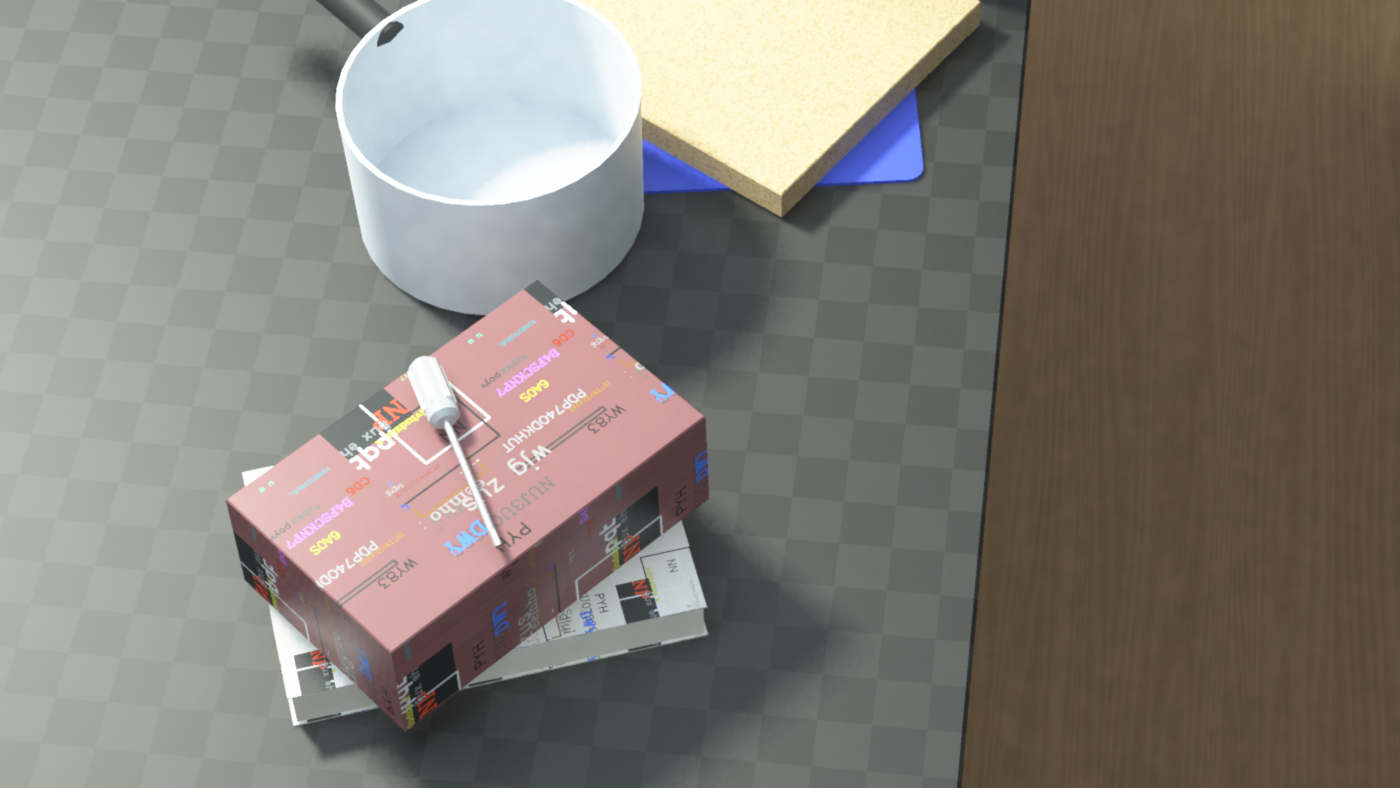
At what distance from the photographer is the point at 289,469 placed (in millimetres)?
1651

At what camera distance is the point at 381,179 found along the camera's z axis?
5.825 feet

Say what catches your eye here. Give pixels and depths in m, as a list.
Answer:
- screwdriver (444, 417): 1.653 m

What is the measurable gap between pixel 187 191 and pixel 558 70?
228 mm

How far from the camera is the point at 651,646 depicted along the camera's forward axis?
169.3cm

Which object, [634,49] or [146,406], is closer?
[146,406]

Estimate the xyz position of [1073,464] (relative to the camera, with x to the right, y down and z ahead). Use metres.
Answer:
(0.301, 0.057, 2.633)

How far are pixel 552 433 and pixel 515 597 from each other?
0.288 feet

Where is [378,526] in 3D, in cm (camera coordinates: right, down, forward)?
(-16.0, 6.6, 162.7)

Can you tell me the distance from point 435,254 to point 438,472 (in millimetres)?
194

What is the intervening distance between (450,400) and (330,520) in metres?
0.09

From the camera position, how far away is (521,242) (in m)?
1.79

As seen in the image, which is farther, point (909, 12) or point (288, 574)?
point (909, 12)

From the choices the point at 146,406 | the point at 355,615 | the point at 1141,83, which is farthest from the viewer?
the point at 1141,83

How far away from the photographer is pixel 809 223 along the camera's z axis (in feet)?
6.15

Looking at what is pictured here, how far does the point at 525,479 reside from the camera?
1643 mm

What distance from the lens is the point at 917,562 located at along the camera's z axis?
172.2cm

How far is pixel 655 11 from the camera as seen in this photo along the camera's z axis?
1956 millimetres
